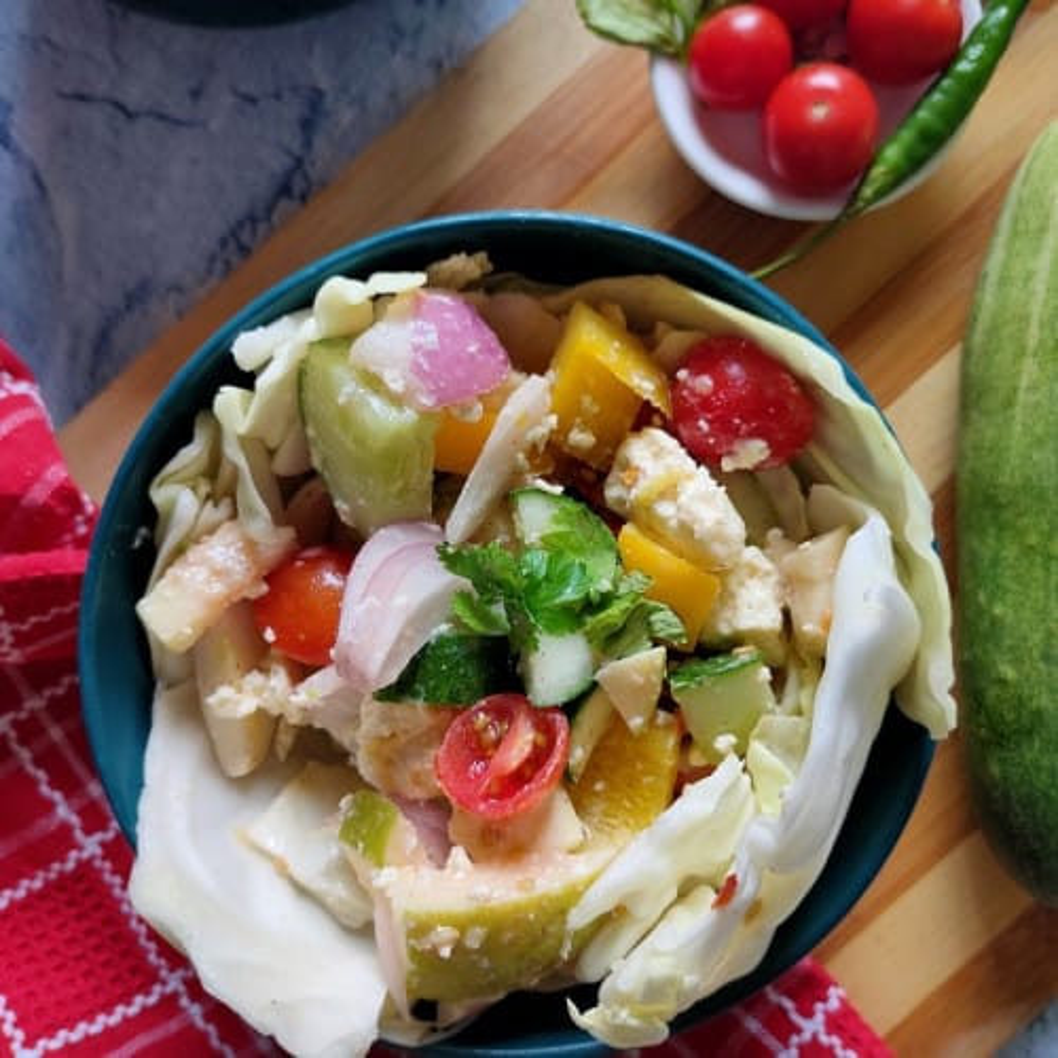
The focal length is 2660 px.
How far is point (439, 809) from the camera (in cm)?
45.2
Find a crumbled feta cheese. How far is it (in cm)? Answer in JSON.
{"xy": [676, 500], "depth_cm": 43.8}
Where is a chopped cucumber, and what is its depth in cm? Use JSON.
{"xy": [365, 441], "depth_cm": 43.7}
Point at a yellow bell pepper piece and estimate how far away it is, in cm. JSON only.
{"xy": [602, 386], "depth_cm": 44.5}
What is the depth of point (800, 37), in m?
0.501
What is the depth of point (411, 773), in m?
0.449
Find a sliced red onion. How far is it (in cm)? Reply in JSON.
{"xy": [392, 604], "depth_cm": 43.9}
